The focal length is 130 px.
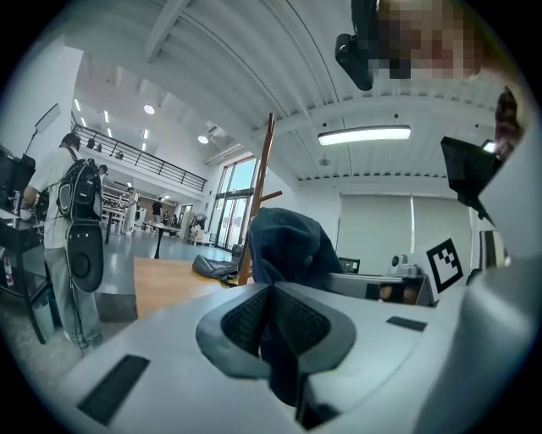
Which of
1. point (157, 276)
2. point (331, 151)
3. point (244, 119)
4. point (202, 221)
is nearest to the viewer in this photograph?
point (157, 276)

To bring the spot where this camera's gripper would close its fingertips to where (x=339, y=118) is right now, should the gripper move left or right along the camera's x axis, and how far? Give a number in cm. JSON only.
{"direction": "right", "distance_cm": 94.3}

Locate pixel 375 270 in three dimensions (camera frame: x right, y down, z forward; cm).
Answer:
(231.6, 115.1, 222.4)

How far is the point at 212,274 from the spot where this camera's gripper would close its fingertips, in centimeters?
110.0

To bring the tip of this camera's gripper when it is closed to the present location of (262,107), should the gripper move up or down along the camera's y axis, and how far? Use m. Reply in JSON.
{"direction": "up", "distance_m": 1.635}

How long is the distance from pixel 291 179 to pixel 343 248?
212.3 cm

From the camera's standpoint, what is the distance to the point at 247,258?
0.43m

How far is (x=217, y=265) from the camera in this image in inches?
48.71

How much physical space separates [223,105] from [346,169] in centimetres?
266.6

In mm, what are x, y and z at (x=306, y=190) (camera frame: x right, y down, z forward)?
(997, -764, 3341)

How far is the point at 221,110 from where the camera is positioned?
1.44m

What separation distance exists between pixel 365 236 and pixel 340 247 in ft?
2.02

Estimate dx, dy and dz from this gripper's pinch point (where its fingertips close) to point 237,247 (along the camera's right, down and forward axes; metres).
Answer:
(-1.061, 0.901, 3.899)

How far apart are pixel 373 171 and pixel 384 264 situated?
2.06 metres

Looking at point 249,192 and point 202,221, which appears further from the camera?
point 202,221

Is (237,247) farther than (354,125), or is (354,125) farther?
(237,247)

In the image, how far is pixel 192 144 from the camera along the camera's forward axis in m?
5.52

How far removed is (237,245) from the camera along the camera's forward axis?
161.63 inches

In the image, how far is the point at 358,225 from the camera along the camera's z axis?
2.64 metres

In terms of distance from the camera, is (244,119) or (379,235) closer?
(244,119)

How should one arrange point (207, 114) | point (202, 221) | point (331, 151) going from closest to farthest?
point (207, 114), point (331, 151), point (202, 221)

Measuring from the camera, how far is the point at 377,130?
3.425 ft

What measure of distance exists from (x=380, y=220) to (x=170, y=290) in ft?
11.84

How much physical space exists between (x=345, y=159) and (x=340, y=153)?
0.807 feet

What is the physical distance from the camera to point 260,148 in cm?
213.6

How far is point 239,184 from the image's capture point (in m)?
5.53

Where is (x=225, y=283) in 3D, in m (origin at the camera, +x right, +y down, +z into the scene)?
(-0.352, 0.516, 0.920)
